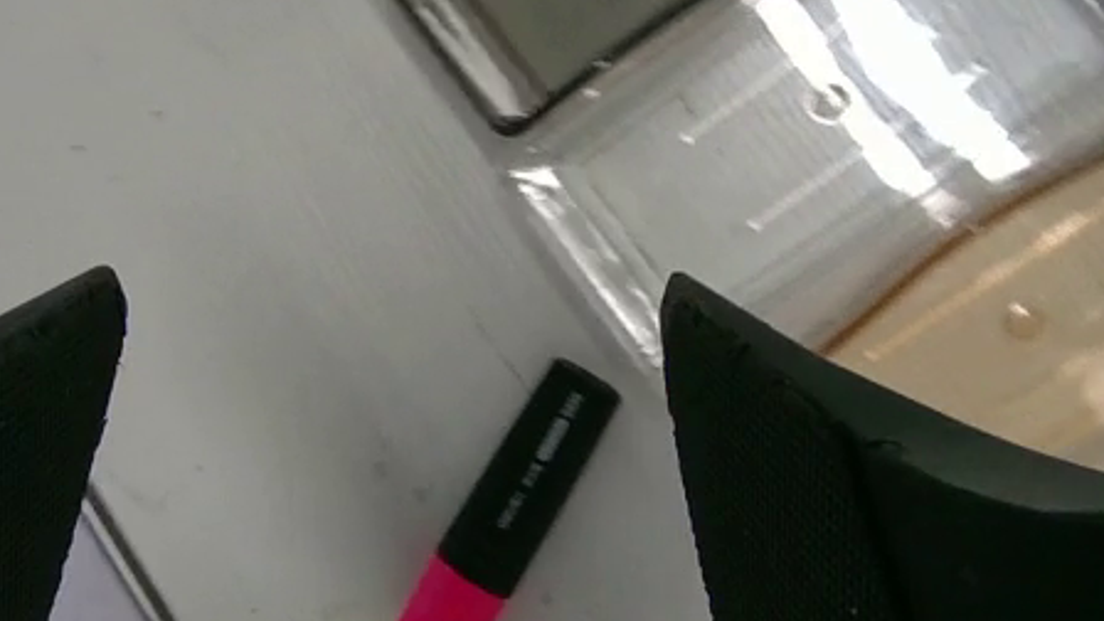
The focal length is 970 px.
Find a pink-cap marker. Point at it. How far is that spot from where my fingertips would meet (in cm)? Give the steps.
Where the fingertips would meet: pixel (388, 292), depth ≈ 14.9 cm
Pink-cap marker: pixel (496, 533), depth ≈ 29.6 cm
Forward = object depth - fingertip depth = 29.6 - 14.9 = 14.7 cm
Right of the fingertips ≈ 2.7 cm
Down from the fingertips ≈ 9.1 cm
Straight-line distance = √(forward² + right² + down²) = √(14.7² + 2.7² + 9.1²) = 17.5 cm
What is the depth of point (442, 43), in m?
0.24
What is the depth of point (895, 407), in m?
0.09
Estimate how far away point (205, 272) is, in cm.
33.5
